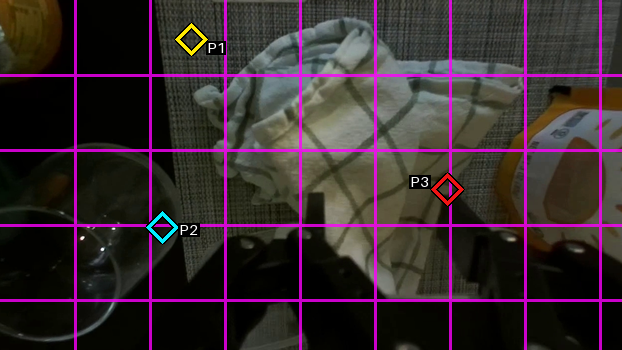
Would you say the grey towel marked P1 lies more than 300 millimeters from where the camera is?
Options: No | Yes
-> No
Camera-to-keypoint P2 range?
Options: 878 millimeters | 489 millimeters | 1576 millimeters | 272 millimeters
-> 272 millimeters
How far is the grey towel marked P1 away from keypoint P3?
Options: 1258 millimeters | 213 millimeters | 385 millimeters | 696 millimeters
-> 213 millimeters
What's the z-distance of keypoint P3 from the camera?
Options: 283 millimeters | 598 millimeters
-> 283 millimeters
